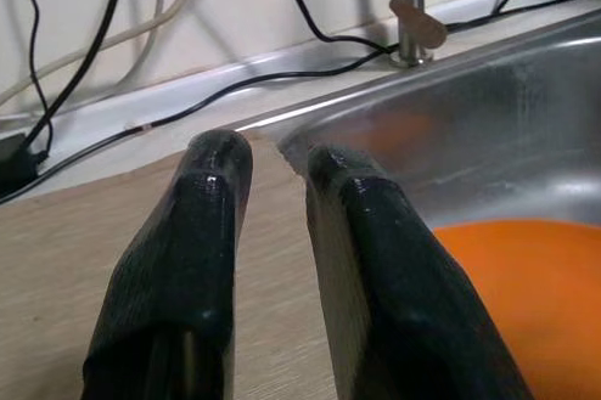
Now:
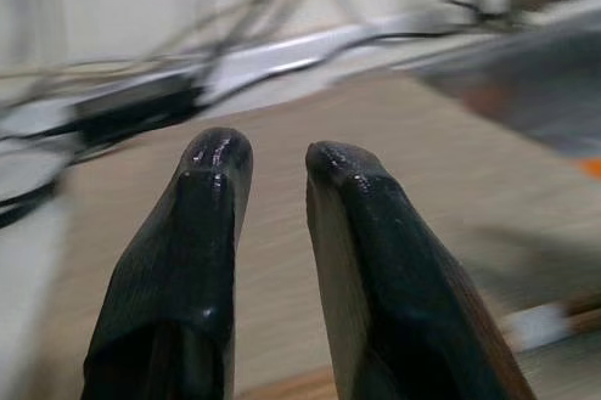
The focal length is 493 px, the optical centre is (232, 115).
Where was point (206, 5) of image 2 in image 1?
[42, 52]
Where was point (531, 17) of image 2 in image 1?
[426, 50]
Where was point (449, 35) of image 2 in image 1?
[342, 73]
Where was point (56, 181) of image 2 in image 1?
out of view
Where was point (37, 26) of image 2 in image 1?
out of view
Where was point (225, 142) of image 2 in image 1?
on the gripper
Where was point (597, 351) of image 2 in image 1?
out of view
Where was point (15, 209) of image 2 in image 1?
out of view
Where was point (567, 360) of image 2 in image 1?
out of view
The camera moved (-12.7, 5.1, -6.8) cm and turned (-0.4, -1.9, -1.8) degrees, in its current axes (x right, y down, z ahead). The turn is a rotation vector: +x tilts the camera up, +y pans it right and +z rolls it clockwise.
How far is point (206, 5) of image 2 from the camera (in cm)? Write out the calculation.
Match in image 1: (42, 52)
Lens distortion: small
With the camera's turn undone = (42, 52) rotated by (0.4, 1.9, 1.8) degrees = (62, 44)
Parallax in x = 62 − 206 = -144 px
Pixels from centre = 62 − 232 = -170 px
Depth = (focal length × move right − pixels from centre × move ahead) ÷ parallax = (493 × (-12.7) − (-170) × (-6.8)) ÷ (-144) = (-6261.1 − 1156) ÷ (-144) = -7417.1 ÷ (-144) = 51.5 cm
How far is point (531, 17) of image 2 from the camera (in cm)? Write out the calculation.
Match in image 1: (426, 50)
Lens distortion: small
With the camera's turn undone = (426, 50) rotated by (0.4, 1.9, 1.8) degrees = (447, 52)
Parallax in x = 447 − 531 = -84 px
Pixels from centre = 447 − 232 = 215 px
Depth = (focal length × move right − pixels from centre × move ahead) ÷ parallax = (493 × (-12.7) − 215 × (-6.8)) ÷ (-84) = (-6261.1 − (-1462)) ÷ (-84) = -4799.1 ÷ (-84) = 57.1 cm
